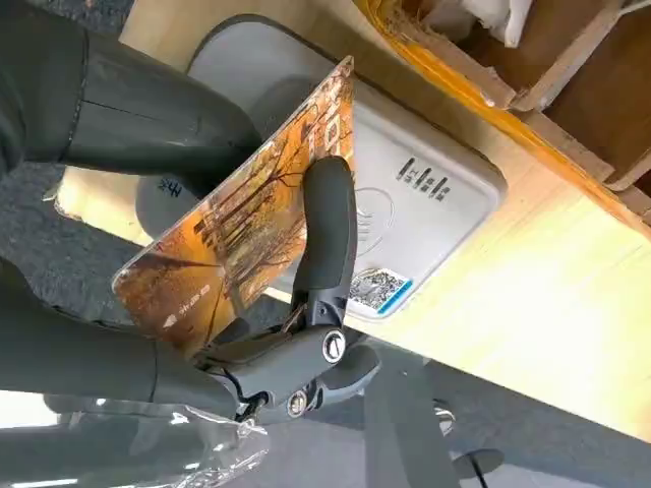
Now find how far point column 568, row 144 is from point column 361, row 242. (in inches) Round it. Number only.
3
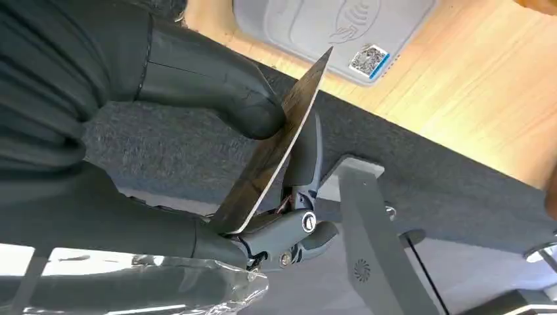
Now find how far point column 326, row 48 is from point column 222, row 191. (in inches) Round it. Number only.
48
